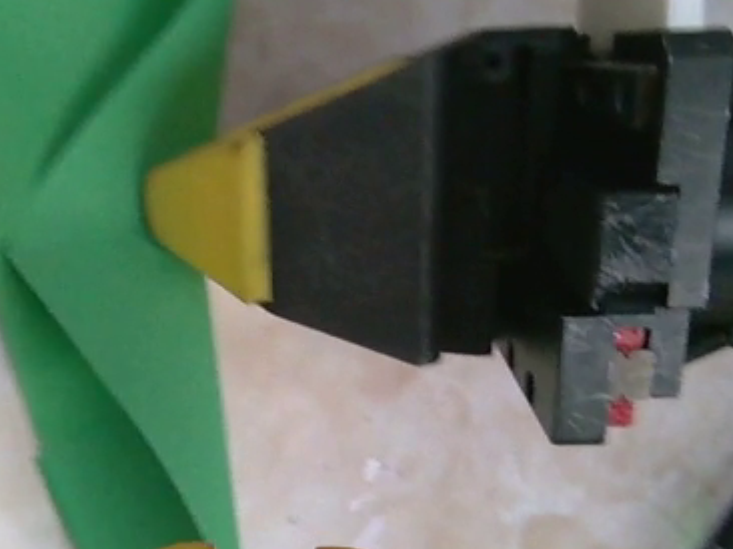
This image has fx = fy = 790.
The camera depth at the point at column 571, row 33 is 15 cm.
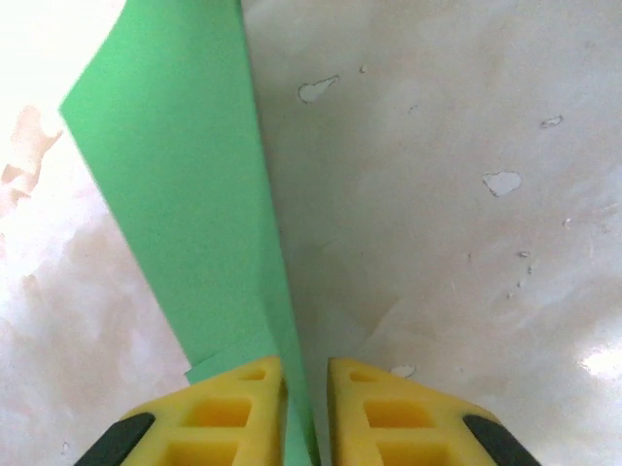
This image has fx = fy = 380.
The camera depth at the point at column 431, row 383 is 10 cm.
